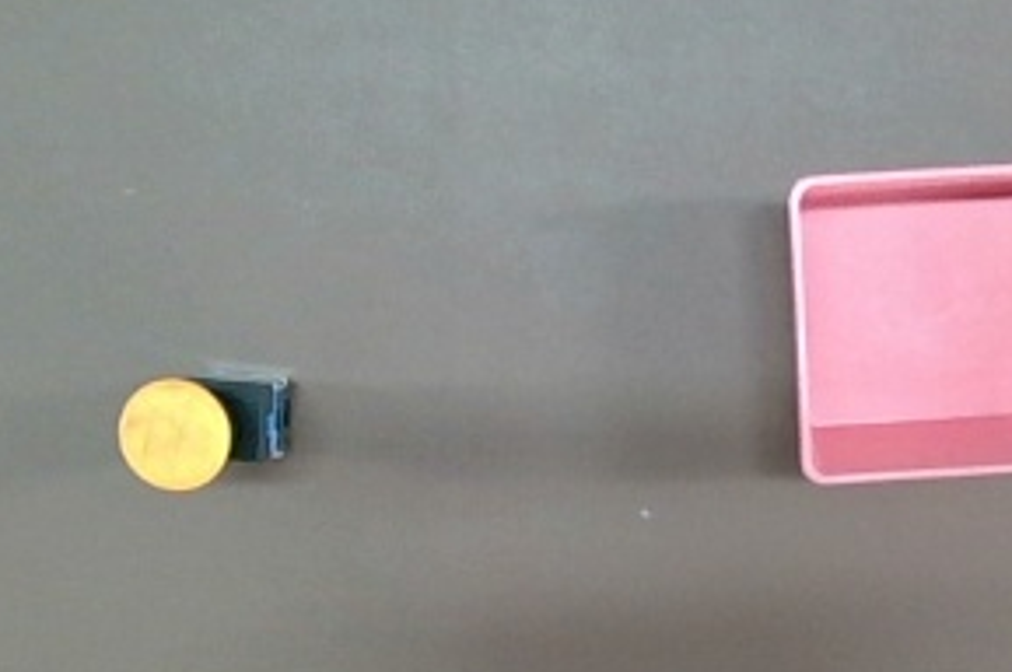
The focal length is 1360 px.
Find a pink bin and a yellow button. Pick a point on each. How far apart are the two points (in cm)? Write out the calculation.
Pink bin: pixel (992, 316), depth: about 55.1 cm
Yellow button: pixel (176, 432), depth: about 46.1 cm
Difference in the image plane: about 30.2 cm
Depth difference = 55.1 - 46.1 = 9.0 cm
Straight-line distance = sqrt(difference in the image plane^2 + depth difference^2) = sqrt(30.2^2 + 9.0^2) = 31.5 cm
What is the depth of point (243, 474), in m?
0.547
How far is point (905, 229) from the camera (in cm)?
54.2
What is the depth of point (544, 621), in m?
0.564
